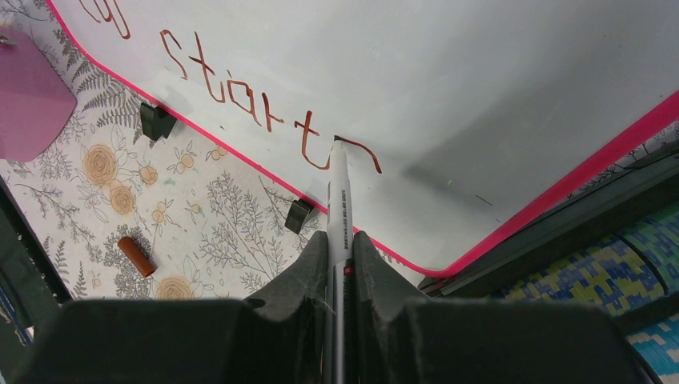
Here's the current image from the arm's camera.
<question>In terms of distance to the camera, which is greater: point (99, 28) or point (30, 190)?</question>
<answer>point (30, 190)</answer>
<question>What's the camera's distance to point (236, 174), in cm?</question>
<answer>approximately 29.5 centimeters</answer>
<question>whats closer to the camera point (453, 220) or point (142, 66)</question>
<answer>point (453, 220)</answer>
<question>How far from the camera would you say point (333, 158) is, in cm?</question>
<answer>approximately 16.6 centimeters</answer>
